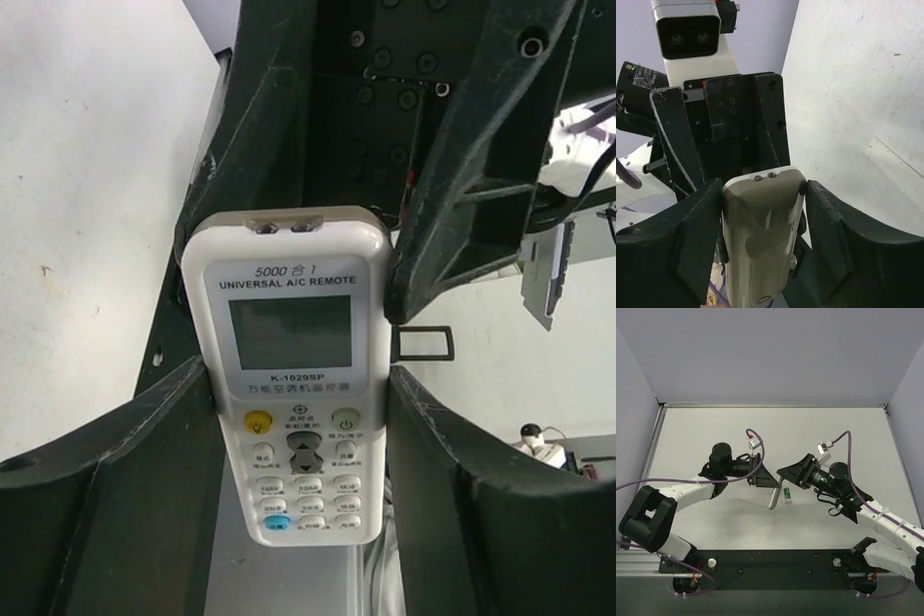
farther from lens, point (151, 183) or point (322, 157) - point (151, 183)
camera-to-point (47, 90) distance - 357 mm
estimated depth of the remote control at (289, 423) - 143 mm
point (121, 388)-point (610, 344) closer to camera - point (121, 388)
